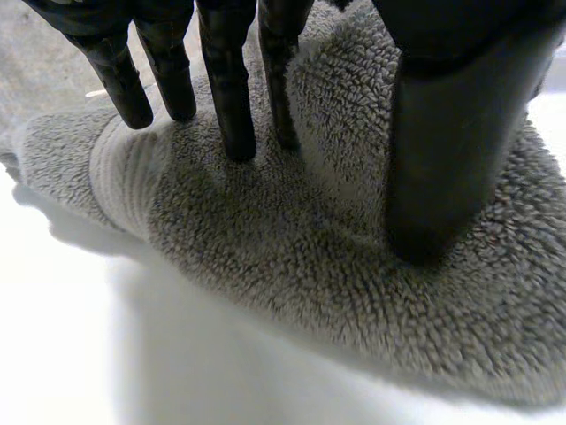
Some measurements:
Operator: how far the point at (19, 66) from the point at (41, 62)
In mm, please. Number only.
Robot: 31
Operator: how far the point at (56, 104) from the point at (24, 105)
In mm, please. Number only.
Robot: 47
Operator: how far the point at (13, 104) from the point at (83, 59)
In mm, please. Number only.
Robot: 137
Operator: depth from camera for the point at (56, 104)
In mm, please. Number only.
Robot: 601
Operator: Compute the depth of the point at (19, 66) in camera coordinates. In mm, please. Number only.
Robot: 553
Operator: Camera distance of the point at (13, 104) (mm)? Number only.
Robot: 559
Operator: From the camera, how far is the point at (24, 105) (mm)? Number only.
Robot: 569
Operator: How far is the point at (59, 100) from where the picture was taken (mm)? Number only.
Robot: 603
